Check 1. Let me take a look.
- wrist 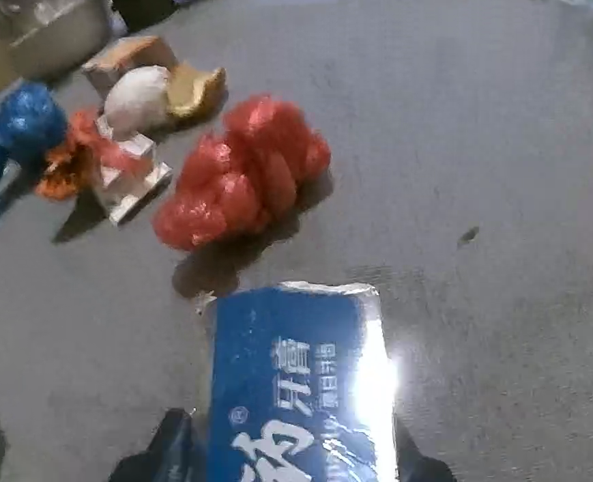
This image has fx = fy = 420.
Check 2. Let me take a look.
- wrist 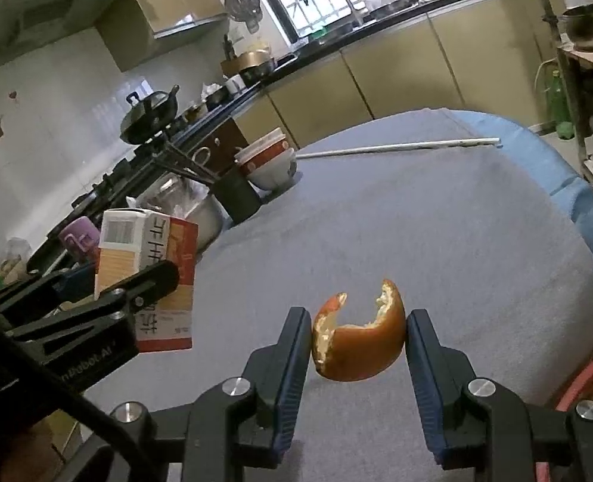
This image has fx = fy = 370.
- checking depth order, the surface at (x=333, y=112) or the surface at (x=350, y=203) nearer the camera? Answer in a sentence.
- The surface at (x=350, y=203) is the nearer one.
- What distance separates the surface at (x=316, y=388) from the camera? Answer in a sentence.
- The depth is 32.0 cm.
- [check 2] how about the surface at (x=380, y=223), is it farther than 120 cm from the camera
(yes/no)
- No.
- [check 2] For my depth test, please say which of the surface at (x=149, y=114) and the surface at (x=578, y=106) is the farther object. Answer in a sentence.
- The surface at (x=149, y=114) is farther.
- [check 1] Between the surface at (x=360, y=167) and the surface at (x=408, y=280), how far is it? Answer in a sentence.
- It comes to 7.2 cm.
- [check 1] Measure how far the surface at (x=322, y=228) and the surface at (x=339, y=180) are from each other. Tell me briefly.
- approx 3.1 cm
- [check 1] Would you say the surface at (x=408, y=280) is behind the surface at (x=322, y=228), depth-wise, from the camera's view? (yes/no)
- No.
